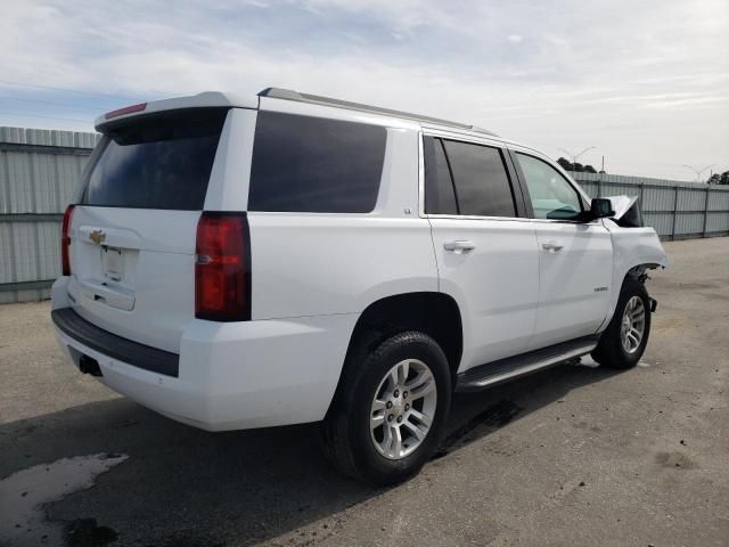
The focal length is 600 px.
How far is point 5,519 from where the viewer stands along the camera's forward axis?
288 centimetres

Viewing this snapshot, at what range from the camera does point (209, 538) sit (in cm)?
275

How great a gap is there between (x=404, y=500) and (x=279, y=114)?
2.05m

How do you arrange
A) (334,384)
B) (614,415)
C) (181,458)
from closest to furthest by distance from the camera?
(334,384), (181,458), (614,415)

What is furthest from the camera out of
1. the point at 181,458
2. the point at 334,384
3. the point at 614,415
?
the point at 614,415

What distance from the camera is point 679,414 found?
173 inches

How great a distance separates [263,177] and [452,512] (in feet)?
6.21

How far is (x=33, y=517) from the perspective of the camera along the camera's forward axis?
290cm

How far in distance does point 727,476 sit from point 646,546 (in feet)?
3.45

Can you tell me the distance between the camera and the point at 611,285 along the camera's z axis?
4.95 m

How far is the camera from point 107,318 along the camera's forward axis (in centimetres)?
318

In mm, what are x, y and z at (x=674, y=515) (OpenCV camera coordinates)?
(1559, 1215, 2998)

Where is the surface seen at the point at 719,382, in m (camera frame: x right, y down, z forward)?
(3.06, 0.94, 5.16)

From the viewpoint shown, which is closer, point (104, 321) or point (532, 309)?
point (104, 321)

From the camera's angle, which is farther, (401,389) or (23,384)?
(23,384)

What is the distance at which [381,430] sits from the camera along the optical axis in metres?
3.26

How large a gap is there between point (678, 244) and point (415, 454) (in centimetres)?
2276

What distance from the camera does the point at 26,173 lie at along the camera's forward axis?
333 inches

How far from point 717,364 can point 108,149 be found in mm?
5582

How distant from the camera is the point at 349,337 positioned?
2.89 meters

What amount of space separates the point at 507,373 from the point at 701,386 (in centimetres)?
227

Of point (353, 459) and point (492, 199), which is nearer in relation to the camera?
point (353, 459)

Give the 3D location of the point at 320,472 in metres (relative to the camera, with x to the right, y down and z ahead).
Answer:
(-0.25, 1.14, 3.43)
